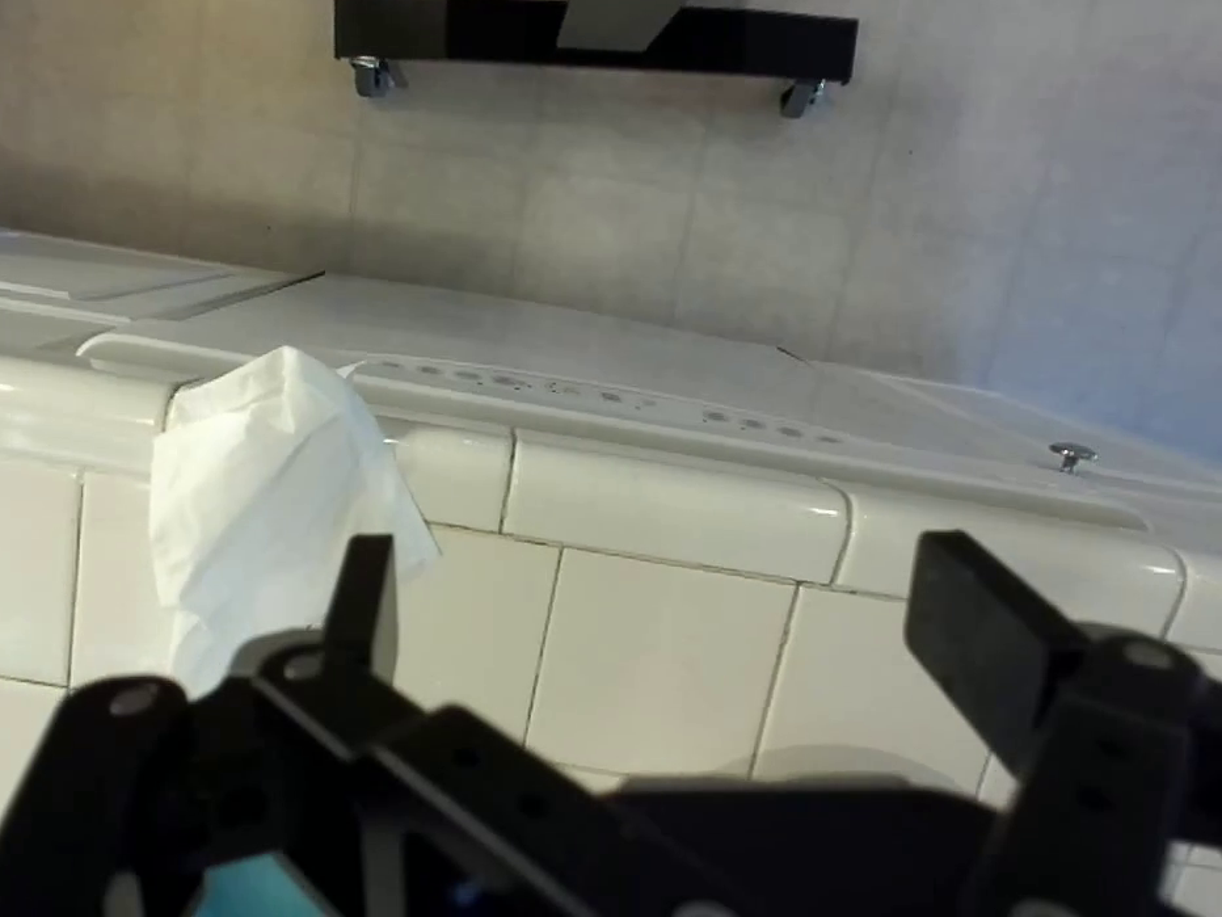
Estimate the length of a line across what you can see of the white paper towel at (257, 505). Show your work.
Real span ≈ 10.9 cm
Opposite edges: (152, 564), (384, 435)
Span in pixels = √((384 − 152)² + (564 − 435)²) = 265 px
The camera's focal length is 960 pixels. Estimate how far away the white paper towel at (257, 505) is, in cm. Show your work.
Distance = focal length × real span ÷ span in pixels = 960 × 10.9 ÷ 265 = 39.5 cm
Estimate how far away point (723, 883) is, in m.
0.074
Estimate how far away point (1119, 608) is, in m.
0.448
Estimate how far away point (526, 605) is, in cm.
44.9
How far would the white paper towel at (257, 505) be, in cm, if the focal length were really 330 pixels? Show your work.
Distance = focal length × real span ÷ span in pixels = 330 × 10.9 ÷ 265 = 13.6 cm
